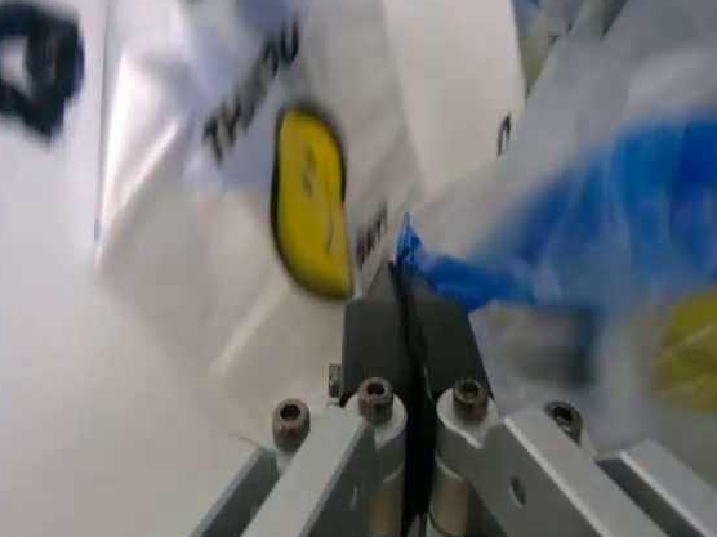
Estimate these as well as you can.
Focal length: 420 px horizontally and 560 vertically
Along the camera's viewing axis, pixel column 110, row 125 is 10.3 inches out.
In this image, the depth of pixel column 156, row 19 is roughly 9.9 inches.
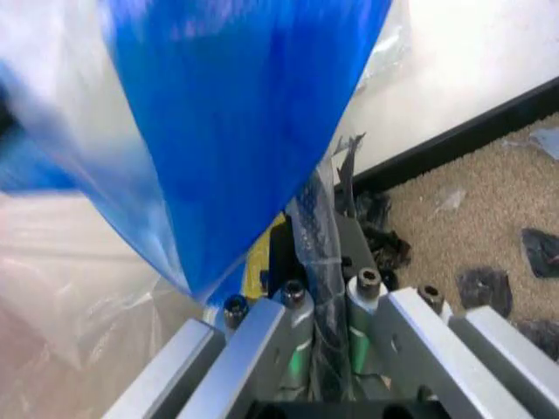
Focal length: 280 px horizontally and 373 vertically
Along the camera's viewing axis, pixel column 413, row 249 is 17.7 inches out.
In this image, the depth of pixel column 495, row 173 is roughly 17.5 inches.
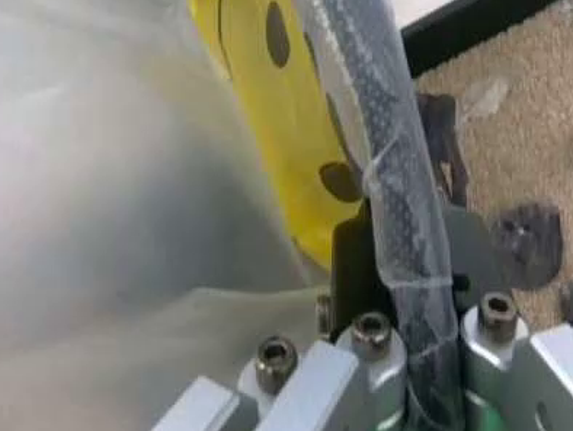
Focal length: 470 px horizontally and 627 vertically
Along the camera's viewing axis, pixel column 245, row 412 is 3.1 inches out.
In this image, the depth of pixel column 537, row 136 is roughly 16.1 inches.
